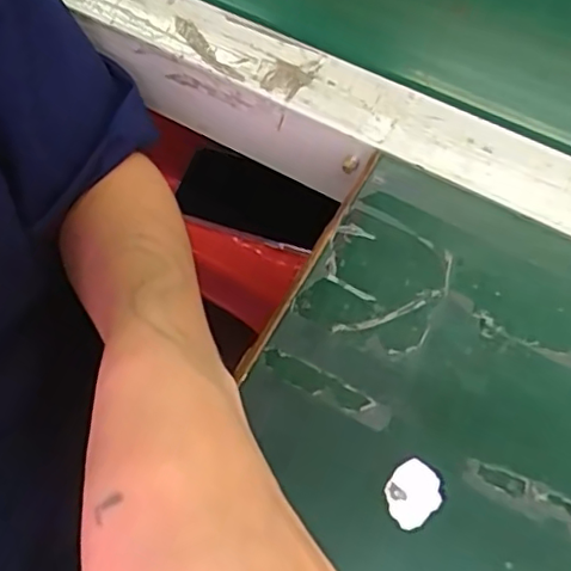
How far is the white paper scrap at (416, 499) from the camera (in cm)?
22.9
